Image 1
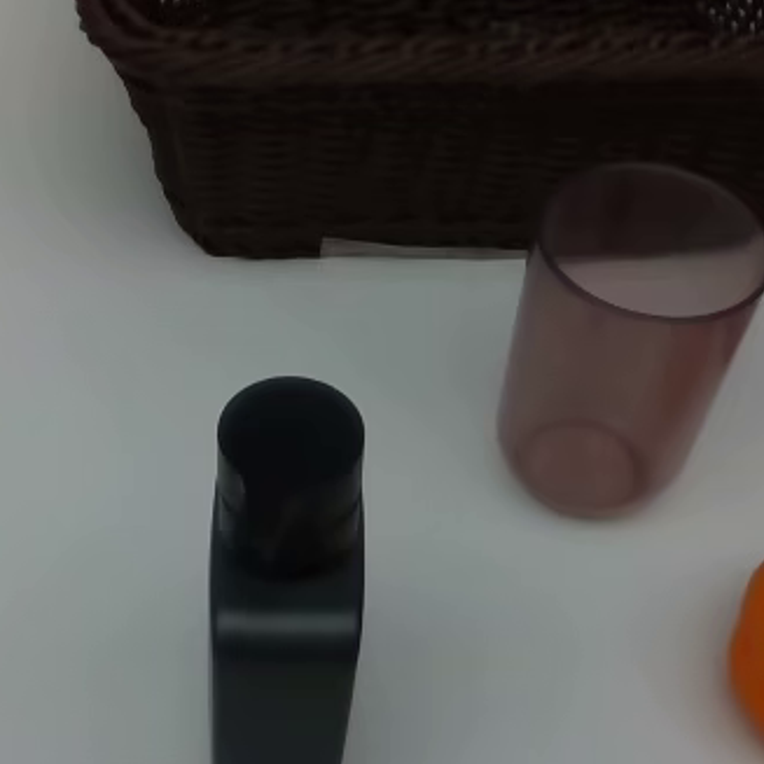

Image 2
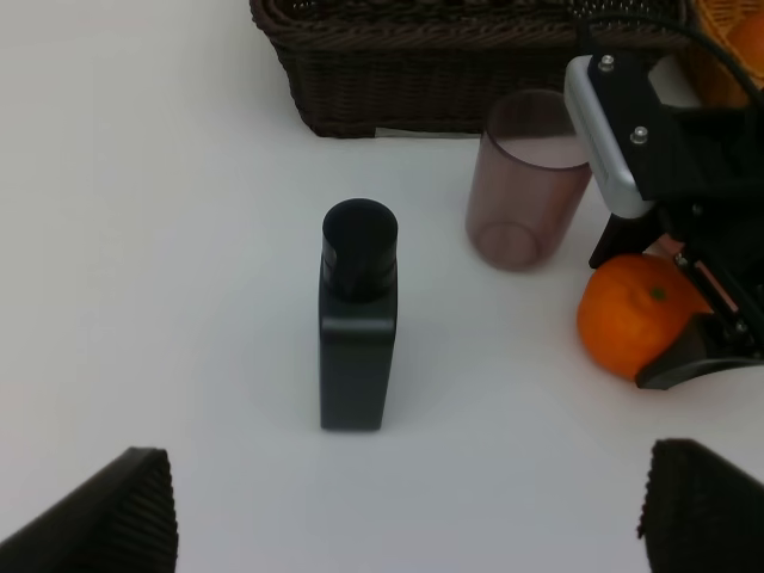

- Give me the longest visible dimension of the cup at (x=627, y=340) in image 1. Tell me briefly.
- It comes to about 113 millimetres.
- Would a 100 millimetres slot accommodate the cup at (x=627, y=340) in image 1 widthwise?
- Yep
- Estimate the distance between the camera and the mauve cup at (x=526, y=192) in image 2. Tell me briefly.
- I'd say 399 millimetres.
